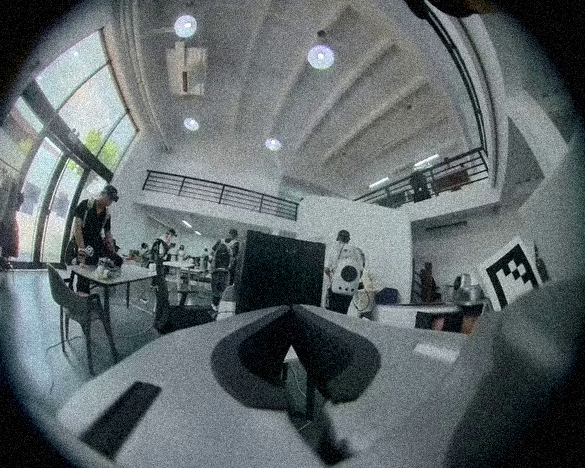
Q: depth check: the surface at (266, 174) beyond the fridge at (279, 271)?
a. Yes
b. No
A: a
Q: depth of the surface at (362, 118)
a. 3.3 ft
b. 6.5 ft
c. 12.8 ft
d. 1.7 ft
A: c
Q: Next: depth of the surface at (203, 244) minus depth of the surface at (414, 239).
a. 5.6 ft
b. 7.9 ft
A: b
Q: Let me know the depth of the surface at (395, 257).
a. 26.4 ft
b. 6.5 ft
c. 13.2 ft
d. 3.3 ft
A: b
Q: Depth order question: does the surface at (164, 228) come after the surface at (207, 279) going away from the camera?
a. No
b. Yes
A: b
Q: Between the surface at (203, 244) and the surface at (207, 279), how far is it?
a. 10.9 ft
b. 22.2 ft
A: a
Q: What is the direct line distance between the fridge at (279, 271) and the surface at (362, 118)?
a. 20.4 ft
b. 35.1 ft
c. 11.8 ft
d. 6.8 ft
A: a
